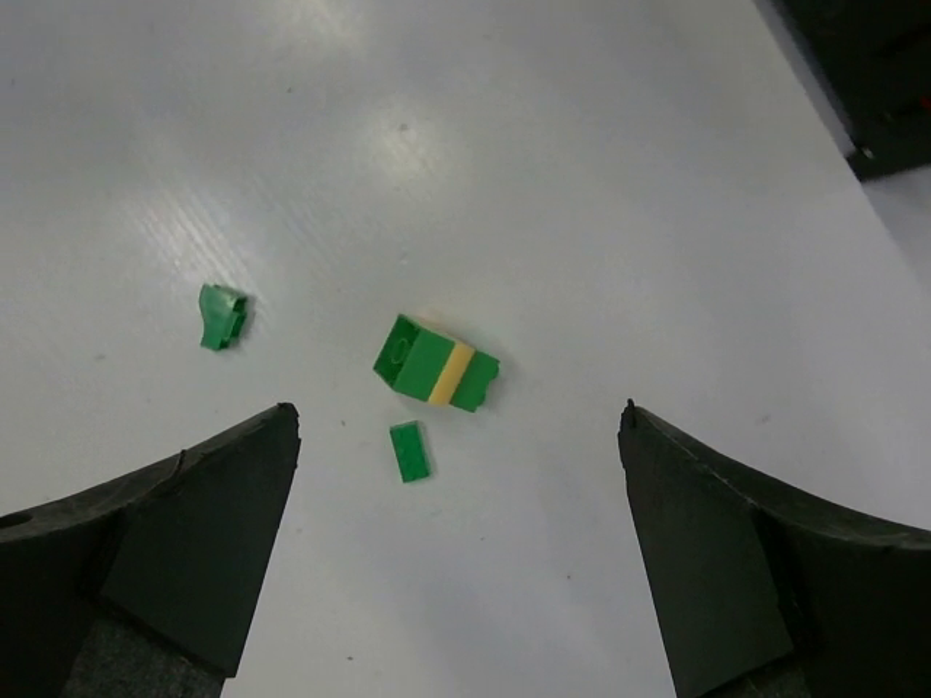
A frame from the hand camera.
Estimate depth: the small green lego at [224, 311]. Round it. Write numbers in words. Thirty centimetres
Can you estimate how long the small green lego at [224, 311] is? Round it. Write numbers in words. Three centimetres
